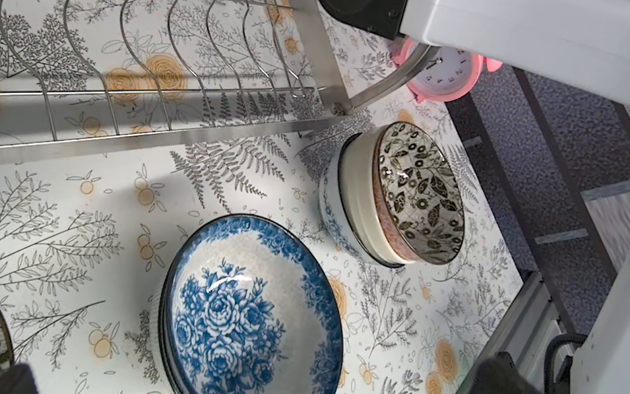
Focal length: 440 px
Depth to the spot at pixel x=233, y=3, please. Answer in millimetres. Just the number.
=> 426
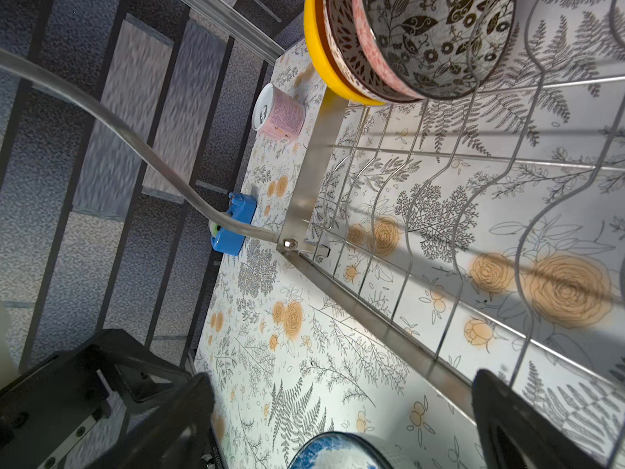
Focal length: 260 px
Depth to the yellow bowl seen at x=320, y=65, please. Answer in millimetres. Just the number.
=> 211
